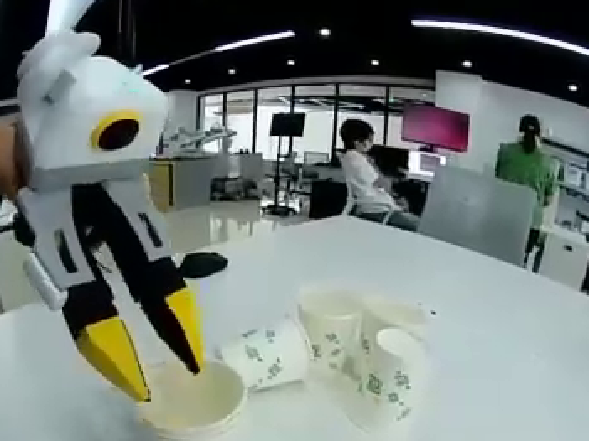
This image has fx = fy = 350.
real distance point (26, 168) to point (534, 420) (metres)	0.5
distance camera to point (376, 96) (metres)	5.6
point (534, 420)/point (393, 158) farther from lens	point (393, 158)
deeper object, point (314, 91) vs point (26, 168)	point (314, 91)
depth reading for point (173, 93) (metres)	5.7
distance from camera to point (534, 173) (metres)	1.9
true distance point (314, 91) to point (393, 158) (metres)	2.0
